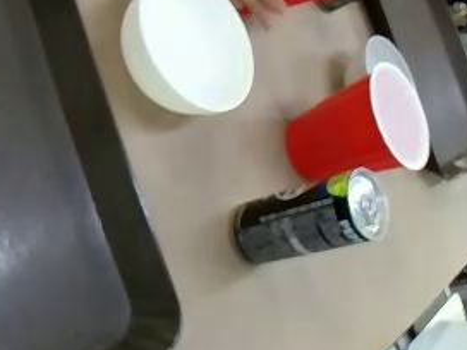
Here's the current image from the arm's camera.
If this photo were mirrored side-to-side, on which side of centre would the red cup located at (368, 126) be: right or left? left
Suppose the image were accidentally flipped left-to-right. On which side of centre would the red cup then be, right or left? left
